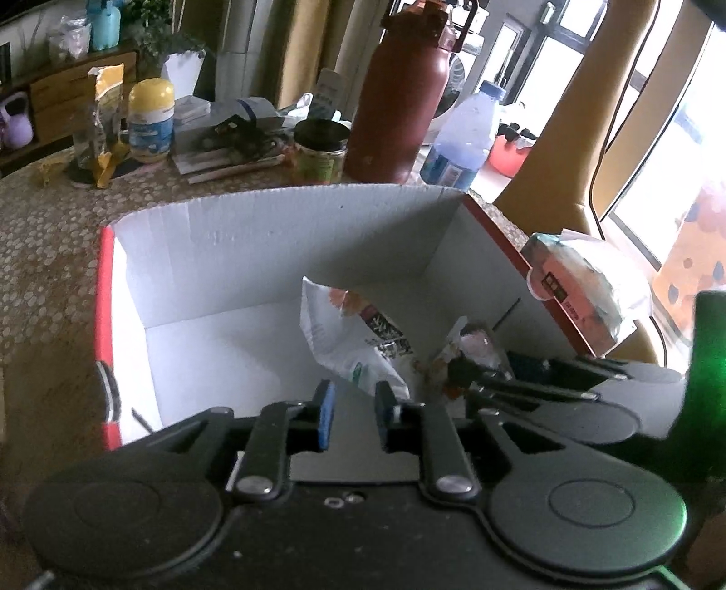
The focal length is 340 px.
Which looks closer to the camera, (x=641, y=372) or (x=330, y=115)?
(x=641, y=372)

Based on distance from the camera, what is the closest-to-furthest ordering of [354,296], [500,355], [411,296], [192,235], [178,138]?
[192,235], [500,355], [354,296], [411,296], [178,138]

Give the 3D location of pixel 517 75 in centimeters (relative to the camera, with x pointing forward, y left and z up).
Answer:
(184.4, -118.9, 173.1)

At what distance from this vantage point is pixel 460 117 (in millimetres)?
343

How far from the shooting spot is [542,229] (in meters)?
0.662

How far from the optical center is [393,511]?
0.176ft

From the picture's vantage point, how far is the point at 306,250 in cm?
24.9

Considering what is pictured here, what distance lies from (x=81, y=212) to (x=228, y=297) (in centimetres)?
24.3

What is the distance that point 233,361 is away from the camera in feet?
0.777

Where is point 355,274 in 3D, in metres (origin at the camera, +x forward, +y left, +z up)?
(0.293, 0.001, 0.031)

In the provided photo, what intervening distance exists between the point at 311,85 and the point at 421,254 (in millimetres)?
1388

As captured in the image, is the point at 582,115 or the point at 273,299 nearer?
the point at 273,299

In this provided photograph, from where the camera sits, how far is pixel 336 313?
0.249m

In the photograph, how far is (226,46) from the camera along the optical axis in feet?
3.592

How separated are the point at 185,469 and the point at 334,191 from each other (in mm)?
197

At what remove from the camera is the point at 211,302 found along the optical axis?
24.3 cm

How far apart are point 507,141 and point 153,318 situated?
230.1cm
